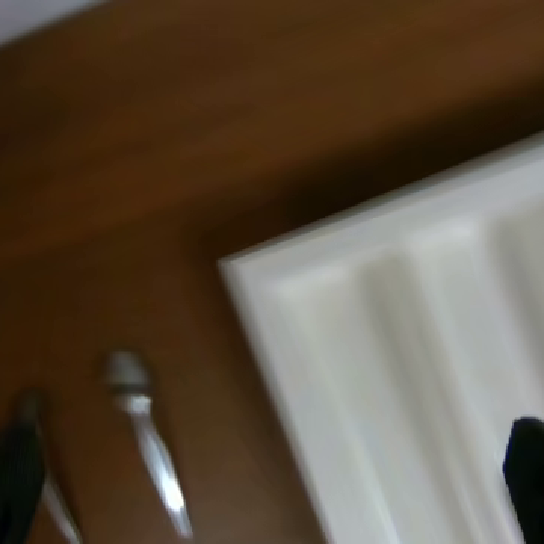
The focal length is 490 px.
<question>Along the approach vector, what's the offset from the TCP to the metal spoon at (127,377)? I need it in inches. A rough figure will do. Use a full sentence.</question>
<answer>The remaining forward travel before the fingers are even with the metal spoon at (127,377) is 8 inches.</answer>
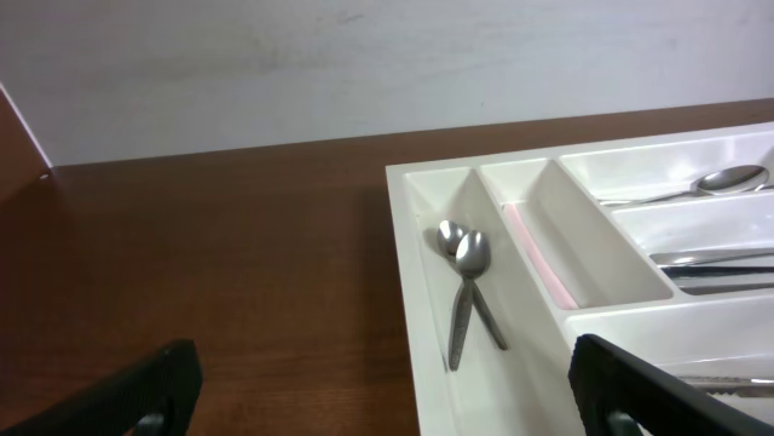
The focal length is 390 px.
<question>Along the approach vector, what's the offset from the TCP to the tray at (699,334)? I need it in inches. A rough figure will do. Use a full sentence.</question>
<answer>The remaining forward travel before the fingers are even with the tray at (699,334) is 5 inches.</answer>
